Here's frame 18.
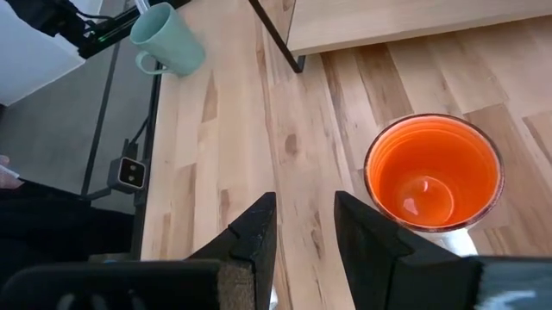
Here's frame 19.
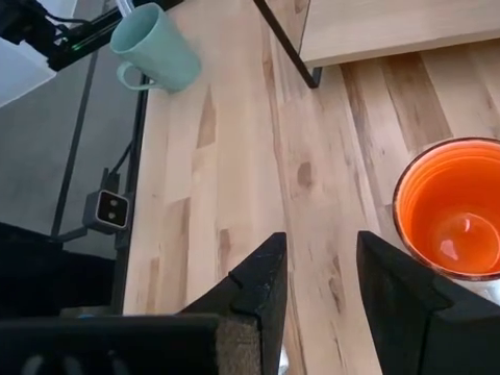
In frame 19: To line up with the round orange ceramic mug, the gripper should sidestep right.
